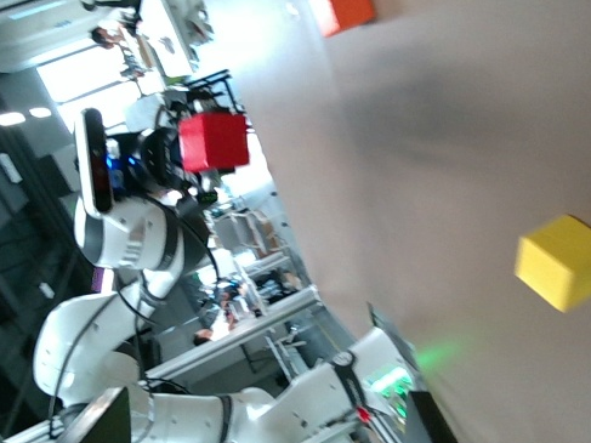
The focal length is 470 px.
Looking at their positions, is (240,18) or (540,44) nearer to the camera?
(540,44)

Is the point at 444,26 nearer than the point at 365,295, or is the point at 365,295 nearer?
the point at 444,26

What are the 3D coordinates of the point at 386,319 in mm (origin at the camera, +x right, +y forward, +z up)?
(193, 991, -209)

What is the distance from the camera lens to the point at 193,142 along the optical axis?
47.3cm

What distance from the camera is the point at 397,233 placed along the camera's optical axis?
0.739 metres

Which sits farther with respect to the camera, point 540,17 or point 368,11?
point 368,11

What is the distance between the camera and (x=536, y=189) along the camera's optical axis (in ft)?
1.336

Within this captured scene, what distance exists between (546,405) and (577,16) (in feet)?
1.434

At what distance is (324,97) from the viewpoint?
0.787 m

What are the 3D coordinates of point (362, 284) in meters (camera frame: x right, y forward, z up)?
(0.149, 1.047, -0.142)

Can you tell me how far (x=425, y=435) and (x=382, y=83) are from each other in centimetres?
52.0

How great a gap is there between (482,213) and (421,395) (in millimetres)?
402

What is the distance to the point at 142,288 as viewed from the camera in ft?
2.044

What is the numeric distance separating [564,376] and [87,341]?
61.5 centimetres

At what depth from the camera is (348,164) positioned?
814 mm

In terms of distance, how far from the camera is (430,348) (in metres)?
0.822

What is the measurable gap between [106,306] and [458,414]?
2.059 feet

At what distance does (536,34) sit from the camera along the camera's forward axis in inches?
13.45

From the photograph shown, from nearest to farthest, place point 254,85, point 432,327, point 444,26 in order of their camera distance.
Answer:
point 444,26 < point 432,327 < point 254,85

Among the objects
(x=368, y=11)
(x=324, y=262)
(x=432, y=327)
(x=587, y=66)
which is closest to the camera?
(x=587, y=66)

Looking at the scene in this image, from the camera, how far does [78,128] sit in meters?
0.499

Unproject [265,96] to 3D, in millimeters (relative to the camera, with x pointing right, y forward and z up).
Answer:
(-73, 1143, 302)

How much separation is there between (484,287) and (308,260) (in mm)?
961
